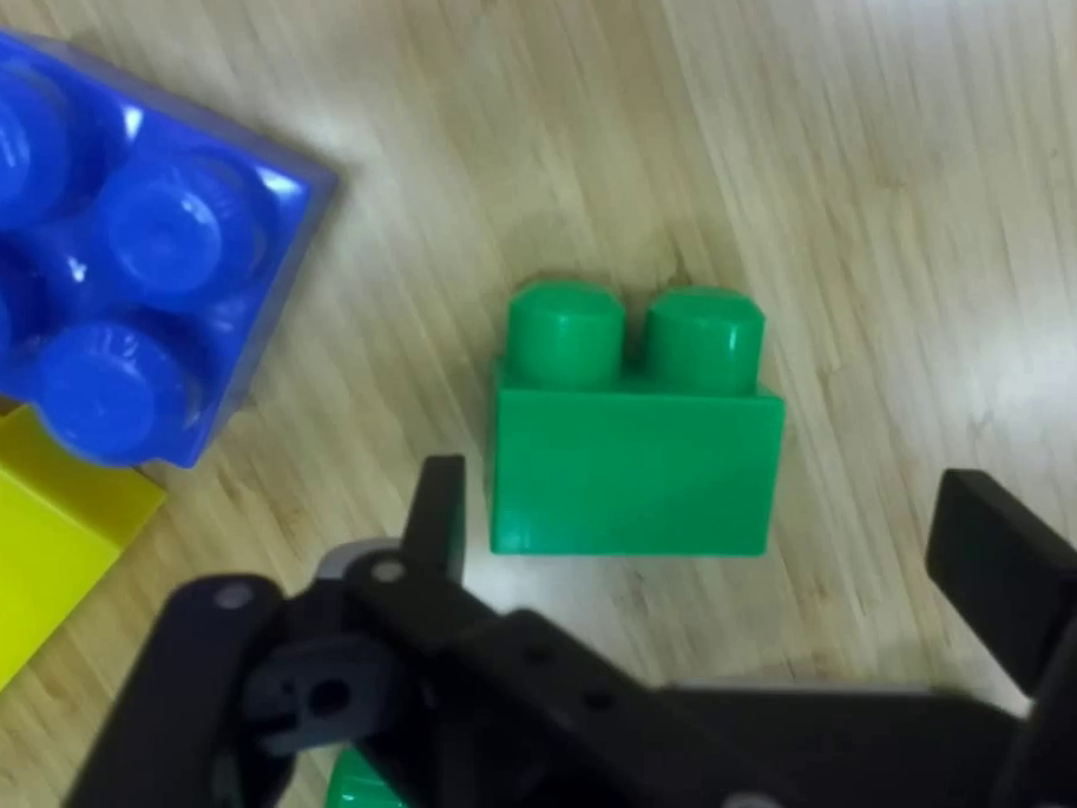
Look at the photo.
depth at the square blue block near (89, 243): 0.152 m
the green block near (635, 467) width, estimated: 0.062 m
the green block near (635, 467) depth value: 0.185 m
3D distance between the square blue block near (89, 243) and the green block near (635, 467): 0.113 m
